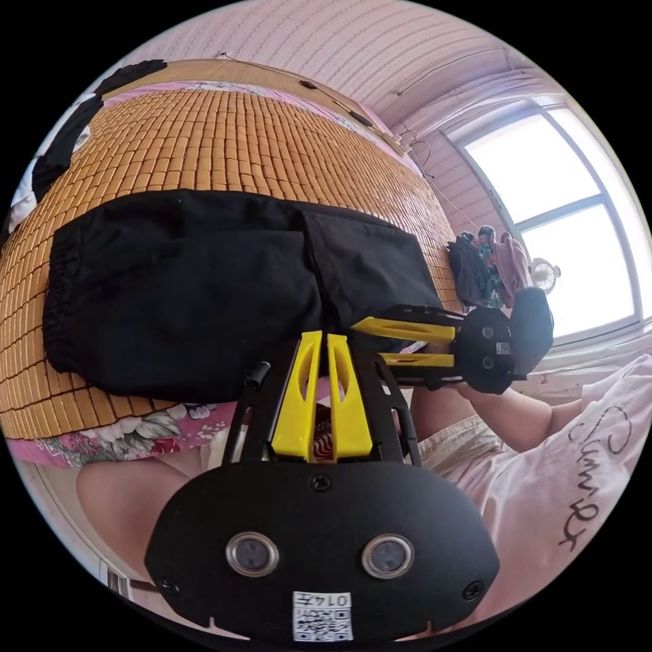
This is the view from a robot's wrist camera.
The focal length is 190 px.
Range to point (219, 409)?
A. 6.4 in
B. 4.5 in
A.
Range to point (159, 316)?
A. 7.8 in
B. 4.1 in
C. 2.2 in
B.
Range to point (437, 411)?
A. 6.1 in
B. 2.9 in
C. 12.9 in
C.
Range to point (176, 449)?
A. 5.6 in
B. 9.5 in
A.
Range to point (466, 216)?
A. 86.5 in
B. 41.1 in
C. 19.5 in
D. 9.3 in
B.
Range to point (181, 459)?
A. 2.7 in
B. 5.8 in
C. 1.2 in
B.
